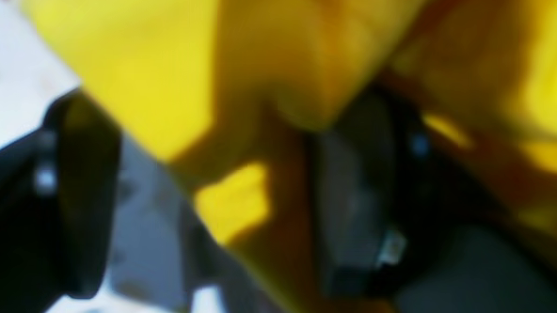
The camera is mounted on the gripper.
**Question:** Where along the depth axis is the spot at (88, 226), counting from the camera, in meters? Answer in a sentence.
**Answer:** In this image, the depth of the spot at (88, 226) is roughly 0.094 m.

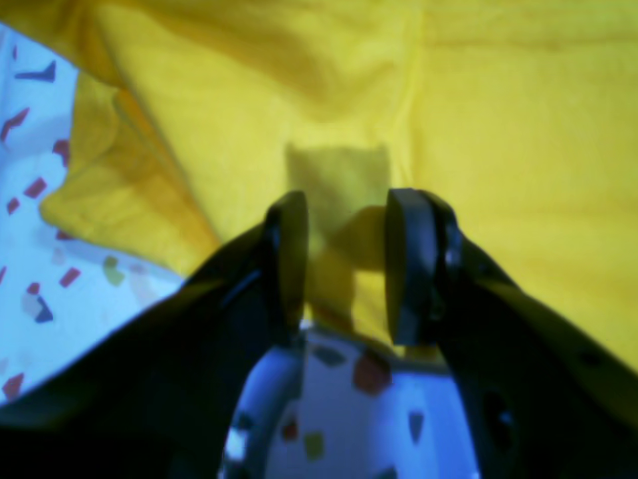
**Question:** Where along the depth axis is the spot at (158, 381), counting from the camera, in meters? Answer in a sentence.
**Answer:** In this image, the depth of the spot at (158, 381) is roughly 0.060 m.

